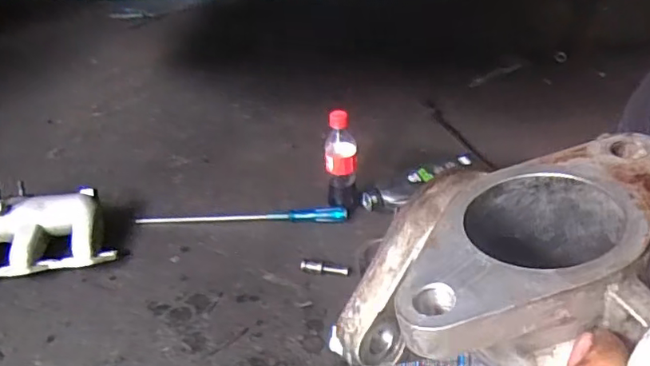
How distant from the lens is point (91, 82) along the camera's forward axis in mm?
1573

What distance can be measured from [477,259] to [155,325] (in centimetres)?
79.5

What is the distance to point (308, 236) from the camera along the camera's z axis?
0.988 m

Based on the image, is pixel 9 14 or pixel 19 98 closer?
pixel 19 98

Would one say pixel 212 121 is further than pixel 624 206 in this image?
Yes

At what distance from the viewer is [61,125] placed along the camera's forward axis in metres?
1.388

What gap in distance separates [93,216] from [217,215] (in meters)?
0.216

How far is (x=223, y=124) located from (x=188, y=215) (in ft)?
1.146

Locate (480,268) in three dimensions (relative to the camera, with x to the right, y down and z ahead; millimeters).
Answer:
(37, 20, 136)

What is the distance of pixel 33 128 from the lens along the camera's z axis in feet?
4.421

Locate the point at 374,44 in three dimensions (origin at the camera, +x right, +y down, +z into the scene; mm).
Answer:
(130, -362, 1477)

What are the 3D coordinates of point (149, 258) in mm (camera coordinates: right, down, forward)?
(-301, 130, 972)

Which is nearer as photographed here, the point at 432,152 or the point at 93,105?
the point at 432,152

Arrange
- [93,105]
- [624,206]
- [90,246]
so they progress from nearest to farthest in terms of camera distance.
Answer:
[624,206] → [90,246] → [93,105]

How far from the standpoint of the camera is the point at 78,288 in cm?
92.8

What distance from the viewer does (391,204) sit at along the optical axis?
97.7 centimetres

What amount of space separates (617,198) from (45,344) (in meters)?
0.878

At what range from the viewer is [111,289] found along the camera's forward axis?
36.30 inches

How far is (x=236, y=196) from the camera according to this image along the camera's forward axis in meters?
1.072

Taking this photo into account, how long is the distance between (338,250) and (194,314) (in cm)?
25.3

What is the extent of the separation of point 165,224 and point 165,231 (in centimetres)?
1.7

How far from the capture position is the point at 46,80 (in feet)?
5.115

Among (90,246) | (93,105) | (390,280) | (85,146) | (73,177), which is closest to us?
(390,280)
